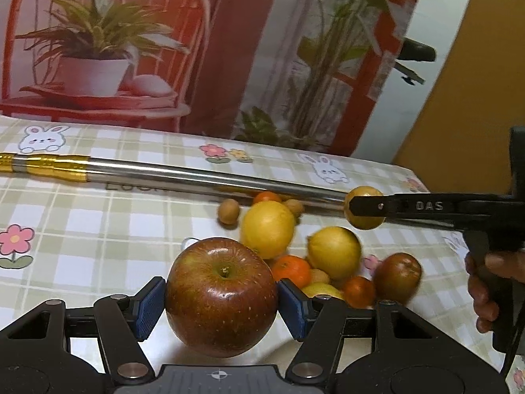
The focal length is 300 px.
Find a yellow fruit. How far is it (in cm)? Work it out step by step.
Location: (268, 225)
Edge pixels: (247, 211), (289, 244)
Apparent size = sqrt((289 - 247)^2 + (244 - 211)^2) = 53 px
Actual size: about 5.2 cm
Depth = focal length * actual size / apparent size = 300 * 5.2 / 53 = 29.4 cm
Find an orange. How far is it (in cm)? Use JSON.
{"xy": [292, 267], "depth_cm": 26.3}
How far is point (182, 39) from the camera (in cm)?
51.2
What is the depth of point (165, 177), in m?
0.332
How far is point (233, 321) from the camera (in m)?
0.121
